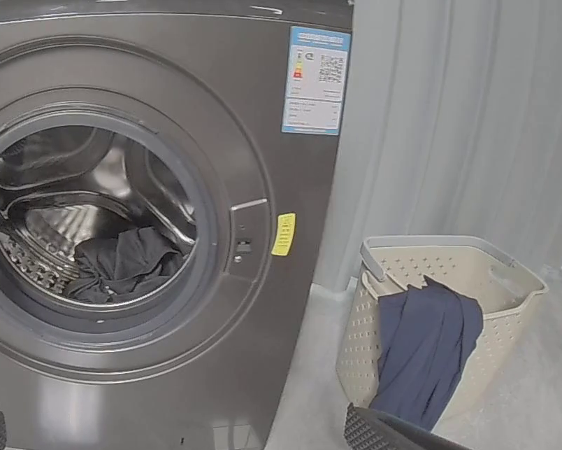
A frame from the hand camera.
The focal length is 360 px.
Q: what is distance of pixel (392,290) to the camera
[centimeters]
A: 67.0 centimeters.
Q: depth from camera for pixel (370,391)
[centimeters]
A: Its depth is about 73.7 centimeters.
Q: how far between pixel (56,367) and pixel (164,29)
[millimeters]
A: My estimate is 469 millimeters.
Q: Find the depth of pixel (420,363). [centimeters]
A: 59.1 centimeters, roughly.
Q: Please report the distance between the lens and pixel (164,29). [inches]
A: Approximately 12.2 inches.
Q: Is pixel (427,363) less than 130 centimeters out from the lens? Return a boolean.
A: True
